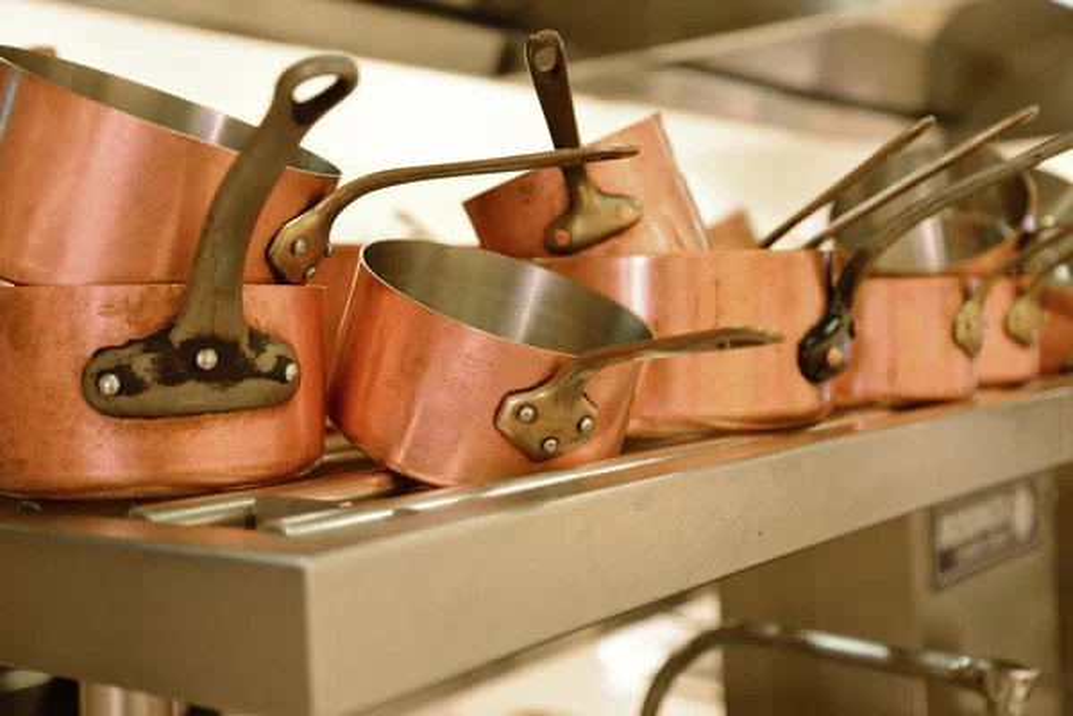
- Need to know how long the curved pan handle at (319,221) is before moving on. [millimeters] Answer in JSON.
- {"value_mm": 185}
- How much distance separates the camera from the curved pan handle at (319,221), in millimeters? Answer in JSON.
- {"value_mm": 871}
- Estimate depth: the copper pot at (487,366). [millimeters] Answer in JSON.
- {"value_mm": 870}
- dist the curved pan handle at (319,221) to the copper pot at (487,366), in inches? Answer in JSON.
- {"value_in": 4.3}
